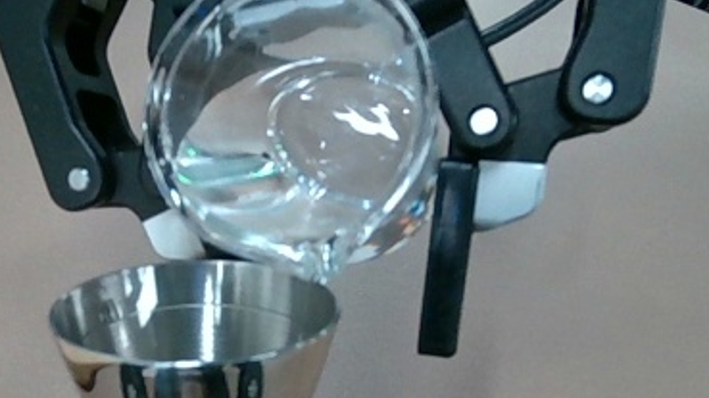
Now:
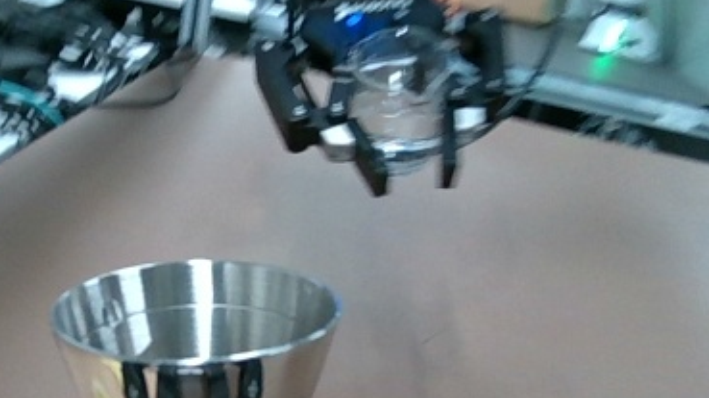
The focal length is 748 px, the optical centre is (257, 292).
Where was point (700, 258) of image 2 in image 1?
out of view
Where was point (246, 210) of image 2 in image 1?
hidden
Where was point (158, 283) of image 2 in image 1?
moved
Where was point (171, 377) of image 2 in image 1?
moved
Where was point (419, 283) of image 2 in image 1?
hidden
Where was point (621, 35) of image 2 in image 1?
out of view
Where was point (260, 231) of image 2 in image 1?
hidden
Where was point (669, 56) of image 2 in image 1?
out of view
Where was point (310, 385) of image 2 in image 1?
on the gripper
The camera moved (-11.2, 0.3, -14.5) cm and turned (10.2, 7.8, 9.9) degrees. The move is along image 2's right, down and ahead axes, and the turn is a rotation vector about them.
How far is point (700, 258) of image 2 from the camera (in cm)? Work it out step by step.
Match in image 1: out of view, so can't triangulate
Estimated depth: about 79.7 cm
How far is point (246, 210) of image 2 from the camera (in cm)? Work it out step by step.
Match in image 1: hidden, so can't triangulate
Estimated depth: about 68.9 cm
